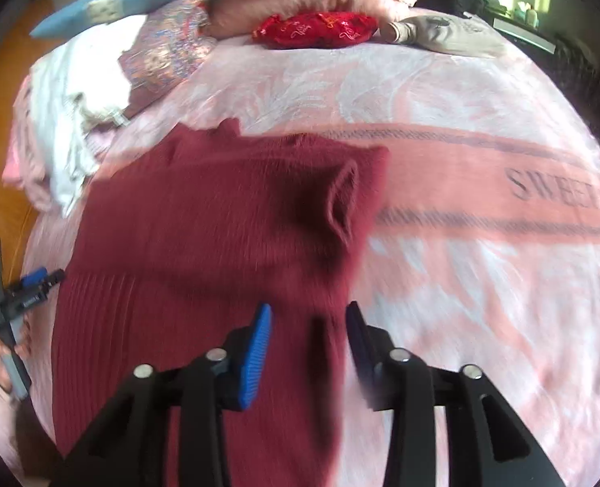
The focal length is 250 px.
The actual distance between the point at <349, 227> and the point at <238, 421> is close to 0.185 meters.
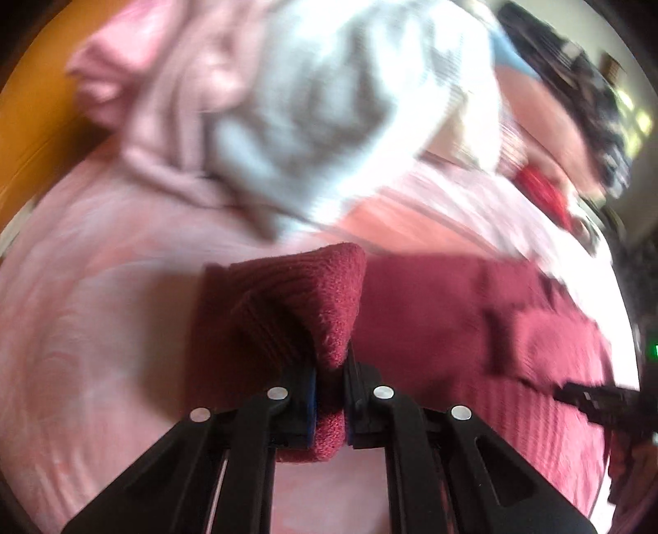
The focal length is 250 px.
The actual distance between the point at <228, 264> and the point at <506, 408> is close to 0.310 meters.
